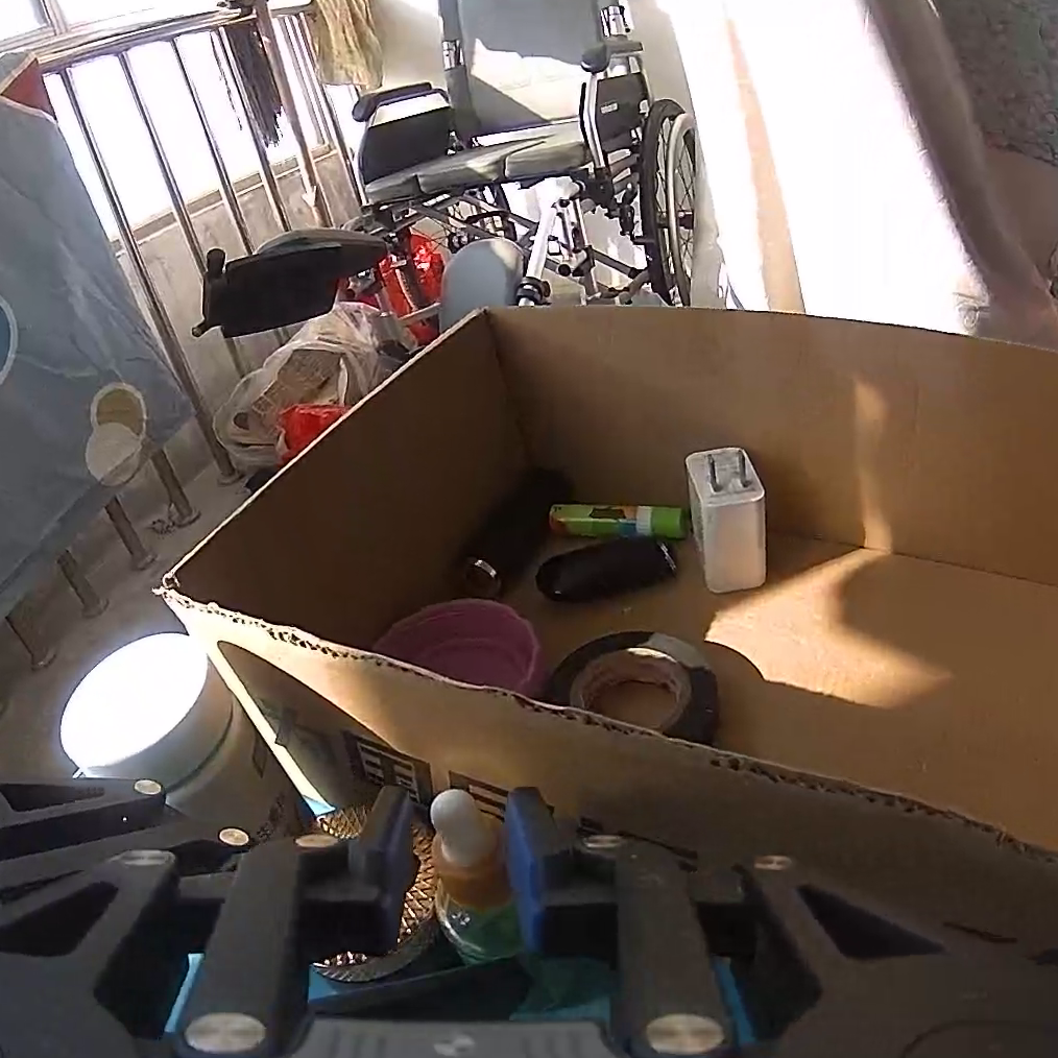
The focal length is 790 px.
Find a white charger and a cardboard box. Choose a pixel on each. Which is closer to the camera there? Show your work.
White charger: at (729, 501), depth ≈ 30.7 cm
Cardboard box: at (995, 703), depth ≈ 25.1 cm
Depths: 25.1 < 30.7
Closer: cardboard box
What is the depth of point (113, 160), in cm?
126.0
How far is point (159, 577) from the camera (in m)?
1.456
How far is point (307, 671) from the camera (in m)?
0.218
